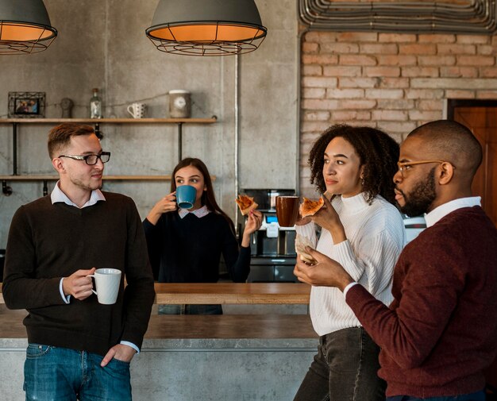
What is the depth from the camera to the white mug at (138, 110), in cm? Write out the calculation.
Opposite edges: (126, 110), (147, 110)
Physical span across the line of sight ≈ 16.3 cm
Span in pixels = 147 − 126 = 21 px
Focal length ≈ 710 px
Depth = focal length × physical span ÷ span in pixels = 710 × 16.3 ÷ 21 = 551.1 cm
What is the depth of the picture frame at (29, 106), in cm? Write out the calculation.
Opposite edges: (7, 104), (45, 104)
Physical span across the line of sight ≈ 31.0 cm
Span in pixels = 45 − 7 = 38 px
Depth = focal length × physical span ÷ span in pixels = 710 × 31.0 ÷ 38 = 579.2 cm
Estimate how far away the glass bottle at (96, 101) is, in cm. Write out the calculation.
Opposite edges: (95, 87), (95, 118)
Physical span across the line of sight ≈ 24.6 cm
Span in pixels = 118 − 87 = 31 px
Depth = focal length × physical span ÷ span in pixels = 710 × 24.6 ÷ 31 = 563.4 cm
